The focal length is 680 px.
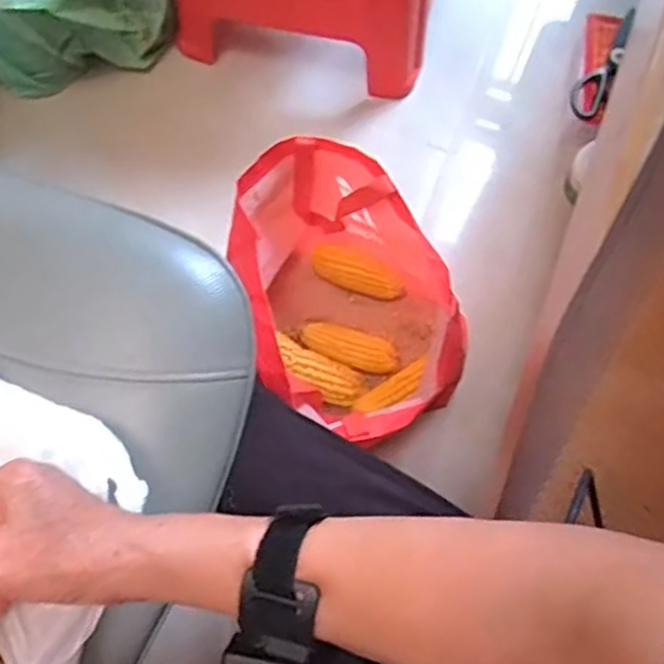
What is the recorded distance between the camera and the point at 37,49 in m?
0.917

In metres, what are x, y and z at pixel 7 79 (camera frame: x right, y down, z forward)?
(-0.454, -0.353, 0.944)

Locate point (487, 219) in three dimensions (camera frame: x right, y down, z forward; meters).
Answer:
(0.221, -0.160, 0.960)

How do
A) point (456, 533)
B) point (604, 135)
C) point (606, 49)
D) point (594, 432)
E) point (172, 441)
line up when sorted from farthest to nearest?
point (606, 49), point (604, 135), point (594, 432), point (172, 441), point (456, 533)

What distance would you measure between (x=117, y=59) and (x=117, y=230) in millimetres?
633

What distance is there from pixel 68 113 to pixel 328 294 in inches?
17.54

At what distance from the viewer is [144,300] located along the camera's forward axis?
0.440 metres

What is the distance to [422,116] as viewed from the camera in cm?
100.4

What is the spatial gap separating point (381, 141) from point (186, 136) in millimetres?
292

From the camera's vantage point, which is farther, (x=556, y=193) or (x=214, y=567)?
(x=556, y=193)

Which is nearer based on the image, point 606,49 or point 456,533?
point 456,533

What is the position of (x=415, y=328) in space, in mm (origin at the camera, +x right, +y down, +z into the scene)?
(111, -4, 899)

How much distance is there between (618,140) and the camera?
0.692 metres

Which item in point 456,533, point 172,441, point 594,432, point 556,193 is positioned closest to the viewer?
point 456,533

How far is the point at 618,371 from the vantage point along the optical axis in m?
0.515

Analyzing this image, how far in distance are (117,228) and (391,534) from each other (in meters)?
0.275

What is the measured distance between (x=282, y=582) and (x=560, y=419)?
298 mm

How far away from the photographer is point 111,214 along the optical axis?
45.0cm

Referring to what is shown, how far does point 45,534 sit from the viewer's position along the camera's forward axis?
1.018 feet

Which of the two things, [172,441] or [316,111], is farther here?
[316,111]

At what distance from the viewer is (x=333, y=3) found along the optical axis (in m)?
0.875

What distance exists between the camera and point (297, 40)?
98.8 cm

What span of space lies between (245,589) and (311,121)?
0.845 m
